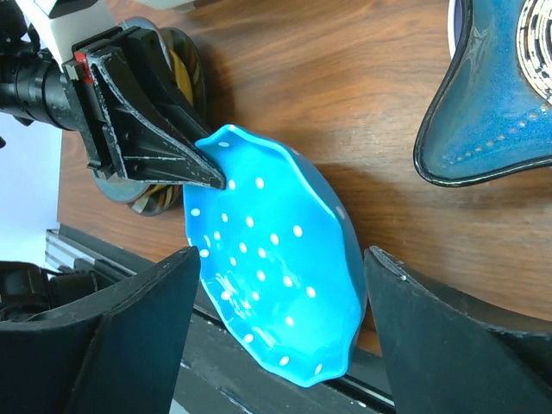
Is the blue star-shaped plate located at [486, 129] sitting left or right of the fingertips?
right
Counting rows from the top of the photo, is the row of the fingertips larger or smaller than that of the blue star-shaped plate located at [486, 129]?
larger
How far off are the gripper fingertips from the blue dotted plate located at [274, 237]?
4.0 inches
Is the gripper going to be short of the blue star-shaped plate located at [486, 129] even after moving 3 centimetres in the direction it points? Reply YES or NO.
YES
